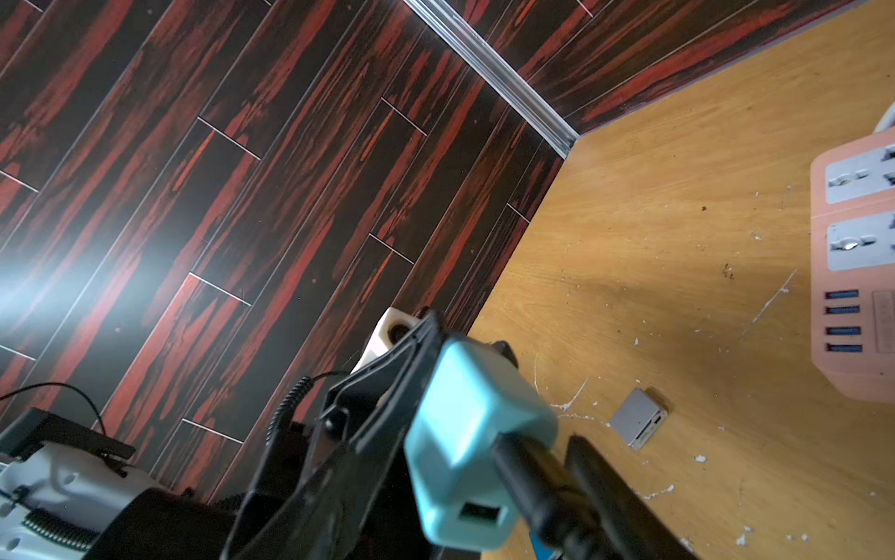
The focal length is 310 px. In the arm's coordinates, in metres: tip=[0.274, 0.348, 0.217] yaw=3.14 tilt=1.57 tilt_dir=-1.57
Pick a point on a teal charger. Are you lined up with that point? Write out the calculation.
Teal charger: pixel (475, 426)
Spot straight below the gripper: (454, 456)
Error right in the picture ≈ 0.022 m
Error up in the picture ≈ -0.010 m, after correcting for the viewing angle (in raw pixels, the point is above the landing spot)
Picture right, in the arm's axes = (cos(yaw), sin(yaw)) = (cos(3.14), sin(3.14)) = (-1.000, 0.002)
Picture up, in the arm's axes = (-sin(yaw), cos(yaw)) = (-0.002, -1.000)
Move = error right * picture right + error up * picture up = 0.022 * (-1.000, 0.002) + (-0.010) * (-0.002, -1.000) = (-0.022, 0.010) m
Goal = tip + move = (0.274, 0.348) + (-0.022, 0.010) = (0.252, 0.358) m
Distance to move = sqrt((-0.022)^2 + 0.010^2) = 0.024 m
Lined up (within 0.02 m)? 0.024 >= 0.02, so no
